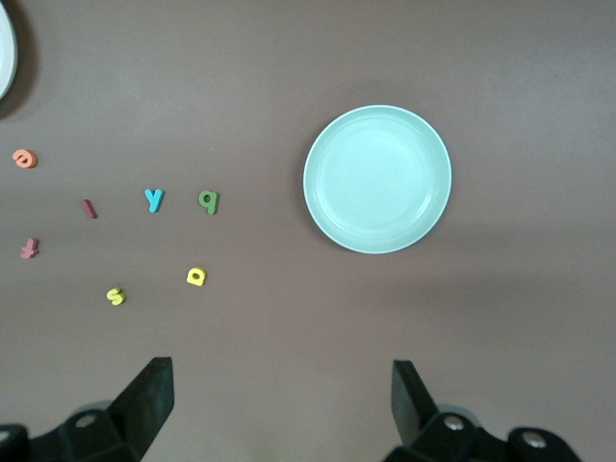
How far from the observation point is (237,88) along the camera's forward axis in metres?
0.50

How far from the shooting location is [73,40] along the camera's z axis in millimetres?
493

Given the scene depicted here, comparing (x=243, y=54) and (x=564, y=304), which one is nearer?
(x=243, y=54)

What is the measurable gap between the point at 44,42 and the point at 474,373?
78.3cm

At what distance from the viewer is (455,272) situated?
55.0 cm

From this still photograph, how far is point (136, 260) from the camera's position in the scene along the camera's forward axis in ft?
1.83

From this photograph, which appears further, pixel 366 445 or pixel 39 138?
pixel 366 445

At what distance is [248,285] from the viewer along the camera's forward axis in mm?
562

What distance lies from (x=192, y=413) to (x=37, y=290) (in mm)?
312

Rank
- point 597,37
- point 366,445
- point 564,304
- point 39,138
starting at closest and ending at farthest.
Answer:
1. point 597,37
2. point 39,138
3. point 564,304
4. point 366,445

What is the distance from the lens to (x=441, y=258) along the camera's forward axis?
546 millimetres

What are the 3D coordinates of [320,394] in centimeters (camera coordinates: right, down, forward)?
(1.7, 26.1, 59.9)

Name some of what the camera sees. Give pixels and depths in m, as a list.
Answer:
- green plate (377,179): 0.519 m

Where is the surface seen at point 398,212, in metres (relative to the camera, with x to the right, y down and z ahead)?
(0.125, -0.029, 0.527)

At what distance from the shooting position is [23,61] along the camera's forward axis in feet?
1.64

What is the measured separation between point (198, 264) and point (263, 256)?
0.10m

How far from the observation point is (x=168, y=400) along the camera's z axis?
0.478ft

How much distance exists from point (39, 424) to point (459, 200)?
769mm
